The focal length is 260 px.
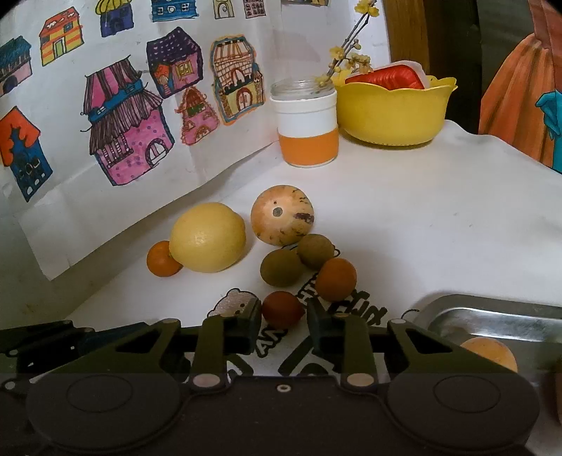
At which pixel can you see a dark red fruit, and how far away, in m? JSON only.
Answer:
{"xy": [282, 310], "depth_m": 0.157}

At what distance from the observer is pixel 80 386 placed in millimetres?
41

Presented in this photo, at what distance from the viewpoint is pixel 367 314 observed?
0.539ft

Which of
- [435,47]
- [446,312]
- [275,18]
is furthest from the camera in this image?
[435,47]

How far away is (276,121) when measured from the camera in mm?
313

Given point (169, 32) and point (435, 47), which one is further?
point (435, 47)

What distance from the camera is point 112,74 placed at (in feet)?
0.507

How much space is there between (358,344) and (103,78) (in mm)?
258

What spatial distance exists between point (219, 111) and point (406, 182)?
0.225 m

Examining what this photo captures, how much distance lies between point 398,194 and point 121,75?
0.297 meters

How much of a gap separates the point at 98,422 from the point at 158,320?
0.169 m

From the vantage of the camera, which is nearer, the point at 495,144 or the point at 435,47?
the point at 495,144

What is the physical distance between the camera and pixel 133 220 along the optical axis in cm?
22.4

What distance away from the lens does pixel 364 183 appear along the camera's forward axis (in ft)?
0.934

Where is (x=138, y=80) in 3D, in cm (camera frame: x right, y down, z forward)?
(-12.9, -14.4, 17.4)

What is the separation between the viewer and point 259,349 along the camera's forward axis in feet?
0.521

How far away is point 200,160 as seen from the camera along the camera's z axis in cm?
25.8

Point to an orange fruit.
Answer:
(490, 353)

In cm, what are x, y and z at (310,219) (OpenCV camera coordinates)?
(2.2, -1.8, 20.8)
